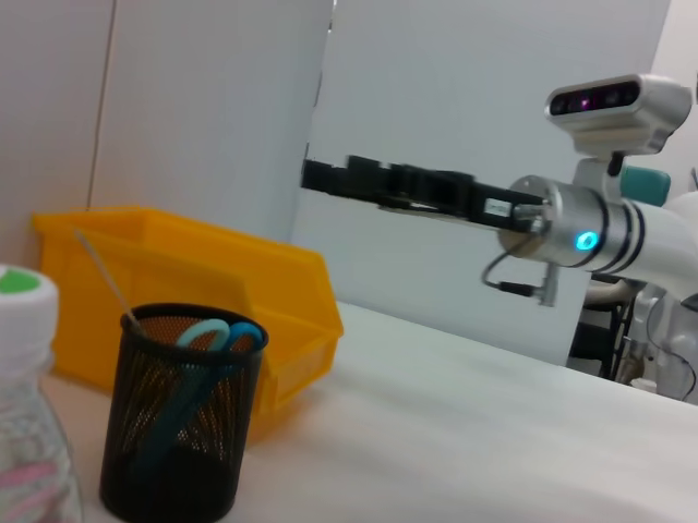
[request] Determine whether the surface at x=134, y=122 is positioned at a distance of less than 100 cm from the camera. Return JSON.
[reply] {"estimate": true}
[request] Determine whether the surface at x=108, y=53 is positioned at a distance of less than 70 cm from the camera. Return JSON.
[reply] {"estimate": true}
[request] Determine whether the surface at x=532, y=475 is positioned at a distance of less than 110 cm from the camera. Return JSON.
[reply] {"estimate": true}
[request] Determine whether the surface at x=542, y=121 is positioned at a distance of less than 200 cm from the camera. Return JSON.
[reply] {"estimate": true}
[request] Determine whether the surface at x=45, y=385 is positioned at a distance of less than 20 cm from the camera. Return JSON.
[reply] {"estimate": false}
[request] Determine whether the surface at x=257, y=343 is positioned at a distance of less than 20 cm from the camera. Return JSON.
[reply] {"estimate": false}
